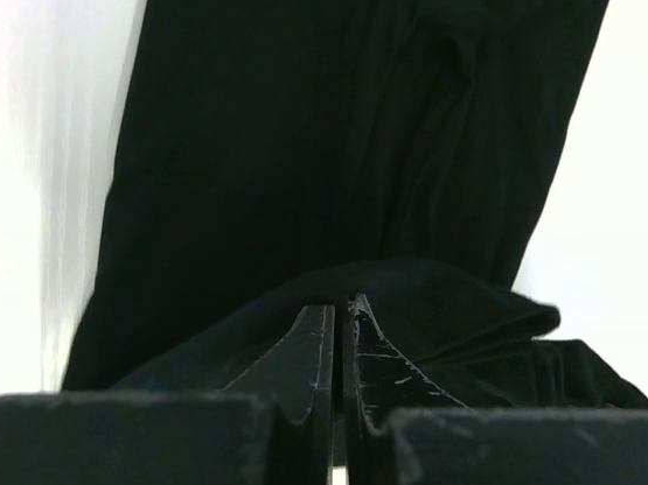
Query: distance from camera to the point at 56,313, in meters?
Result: 0.223 m
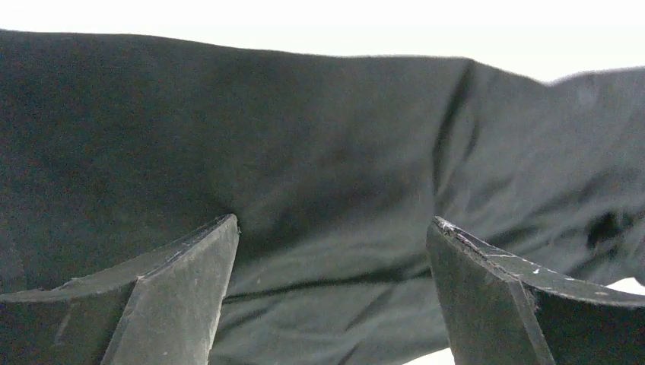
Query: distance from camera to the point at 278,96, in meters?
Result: 0.134 m
